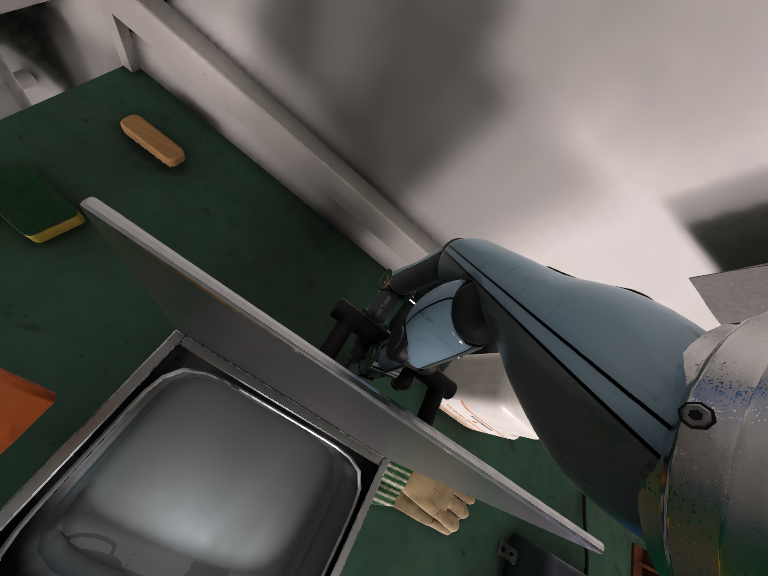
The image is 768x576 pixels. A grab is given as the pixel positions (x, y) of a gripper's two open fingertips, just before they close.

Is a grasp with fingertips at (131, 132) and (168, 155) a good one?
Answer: No

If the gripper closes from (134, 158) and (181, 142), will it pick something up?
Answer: Yes

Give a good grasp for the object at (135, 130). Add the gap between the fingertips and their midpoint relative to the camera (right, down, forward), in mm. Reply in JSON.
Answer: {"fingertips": [[140, 164], [168, 132]], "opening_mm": 83, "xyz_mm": [-404, -247, 495]}

